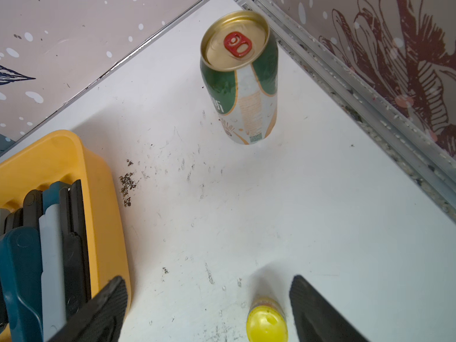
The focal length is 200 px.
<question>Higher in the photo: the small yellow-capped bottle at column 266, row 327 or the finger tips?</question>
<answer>the finger tips</answer>
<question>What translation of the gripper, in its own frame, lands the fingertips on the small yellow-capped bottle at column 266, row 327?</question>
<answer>right: 1.8 in, down: 3.5 in, forward: 1.2 in</answer>
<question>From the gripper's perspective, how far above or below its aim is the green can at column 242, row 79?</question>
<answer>up: 3.2 in</answer>
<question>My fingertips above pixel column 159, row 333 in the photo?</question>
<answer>yes</answer>
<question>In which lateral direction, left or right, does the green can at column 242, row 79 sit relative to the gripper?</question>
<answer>right</answer>
